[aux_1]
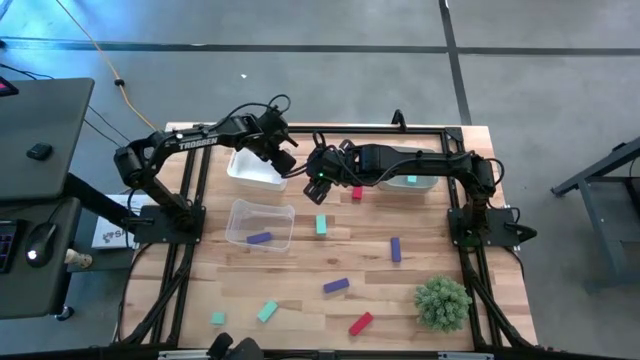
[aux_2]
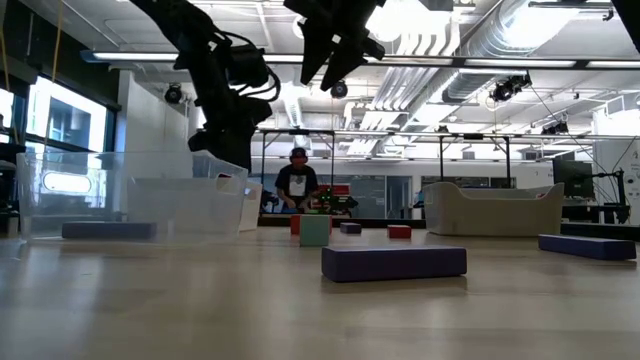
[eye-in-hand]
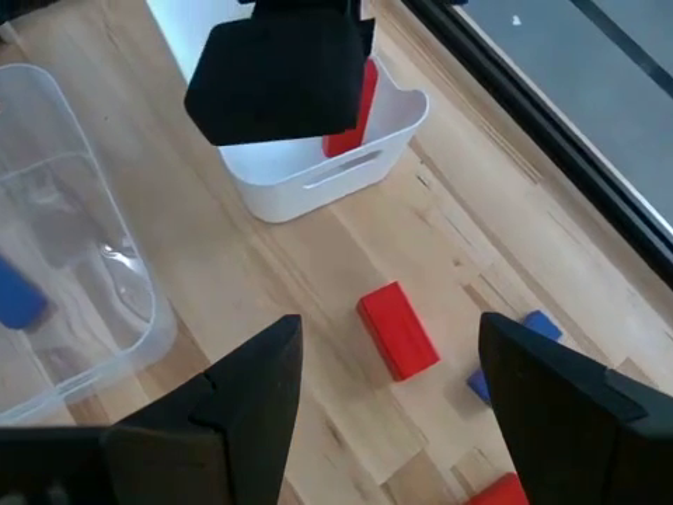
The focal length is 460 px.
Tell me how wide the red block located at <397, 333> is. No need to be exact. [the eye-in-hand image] ~0.03 m
